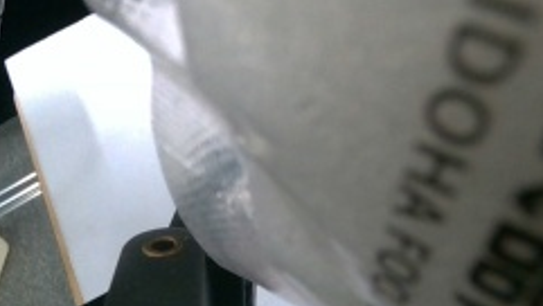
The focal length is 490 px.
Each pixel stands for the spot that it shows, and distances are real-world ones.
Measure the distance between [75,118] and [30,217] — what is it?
104.5 cm

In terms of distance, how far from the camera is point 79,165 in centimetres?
29.4

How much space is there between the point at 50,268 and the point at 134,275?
46.82 inches

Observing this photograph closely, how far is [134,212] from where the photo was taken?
26.3 cm

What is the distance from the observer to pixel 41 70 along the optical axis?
357 mm

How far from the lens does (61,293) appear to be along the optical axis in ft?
3.594

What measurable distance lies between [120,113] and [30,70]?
0.101m

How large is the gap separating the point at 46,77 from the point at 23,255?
974 mm

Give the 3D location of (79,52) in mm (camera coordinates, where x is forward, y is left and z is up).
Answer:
(358, 139, 73)

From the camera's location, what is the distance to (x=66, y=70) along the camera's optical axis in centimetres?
35.0

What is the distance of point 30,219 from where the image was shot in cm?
123.1

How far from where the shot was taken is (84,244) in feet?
0.850

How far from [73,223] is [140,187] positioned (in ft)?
0.134

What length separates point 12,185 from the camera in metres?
1.230

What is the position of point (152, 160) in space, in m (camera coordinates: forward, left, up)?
(0.281, 0.068, -0.004)

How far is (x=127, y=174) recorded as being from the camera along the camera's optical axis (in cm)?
28.0

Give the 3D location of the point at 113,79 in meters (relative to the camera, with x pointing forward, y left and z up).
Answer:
(0.332, 0.106, 0.050)
